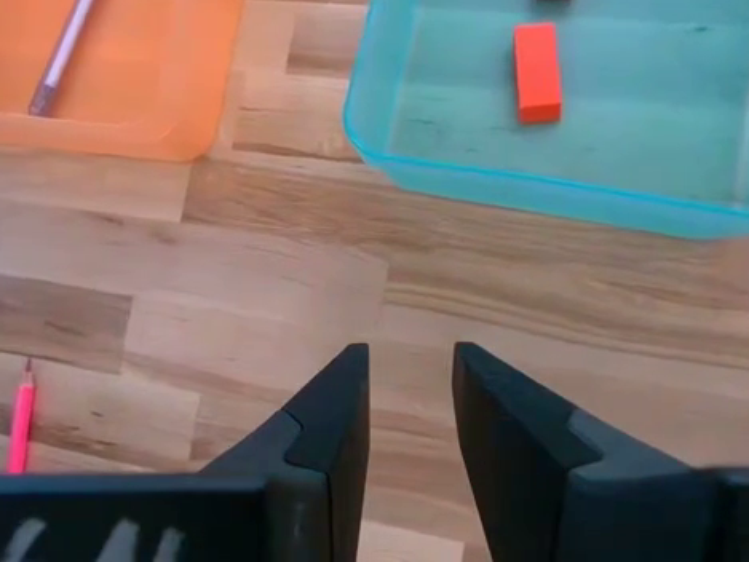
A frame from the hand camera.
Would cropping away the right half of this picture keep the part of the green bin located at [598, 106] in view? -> no
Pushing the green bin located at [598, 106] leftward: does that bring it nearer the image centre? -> yes
